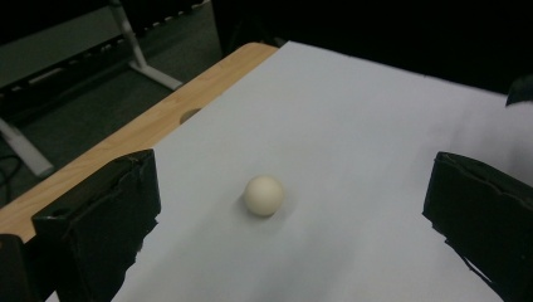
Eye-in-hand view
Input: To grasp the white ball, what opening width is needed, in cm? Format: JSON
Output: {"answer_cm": 3.8}
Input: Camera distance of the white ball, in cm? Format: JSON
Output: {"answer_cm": 25.8}
